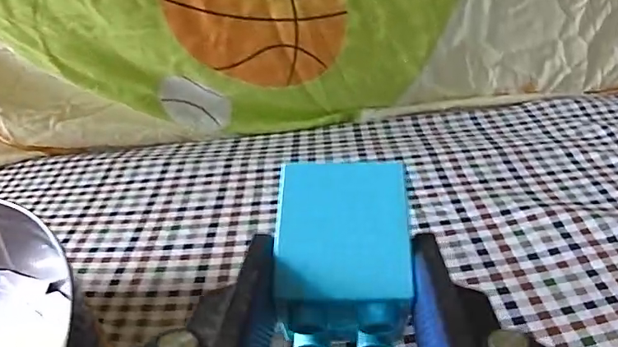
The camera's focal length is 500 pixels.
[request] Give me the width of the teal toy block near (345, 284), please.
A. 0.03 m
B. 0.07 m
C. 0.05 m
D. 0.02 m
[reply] A. 0.03 m
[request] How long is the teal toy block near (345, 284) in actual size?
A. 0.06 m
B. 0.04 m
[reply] B. 0.04 m
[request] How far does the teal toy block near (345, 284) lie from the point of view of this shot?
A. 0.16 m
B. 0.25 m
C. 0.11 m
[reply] C. 0.11 m
